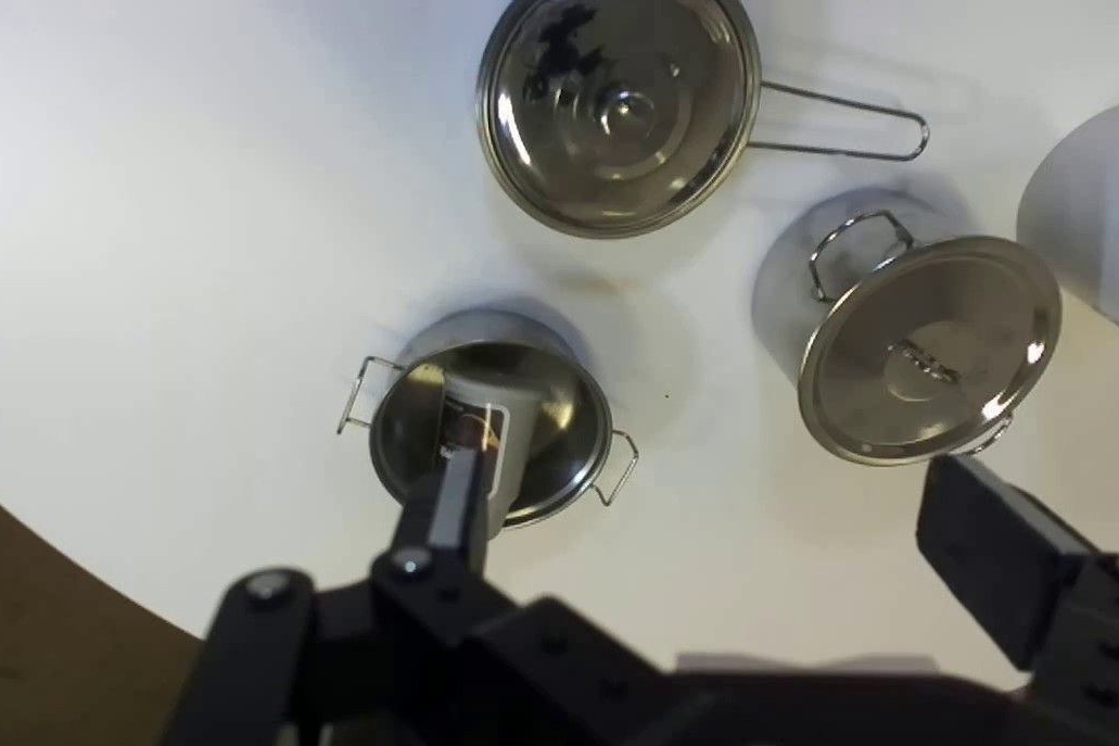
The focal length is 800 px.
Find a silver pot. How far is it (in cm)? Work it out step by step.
Location: (904, 305)
Opposite edges: (760, 273), (1026, 394)
Size in the image = √((1026 − 760)² + (394 − 273)²) = 292 px
Actual size ≈ 10.9 cm
Depth = focal length × actual size / size in the image = 800 × 10.9 / 292 = 29.9 cm
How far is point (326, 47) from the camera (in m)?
0.269
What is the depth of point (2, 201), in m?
0.284
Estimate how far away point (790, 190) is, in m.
0.321
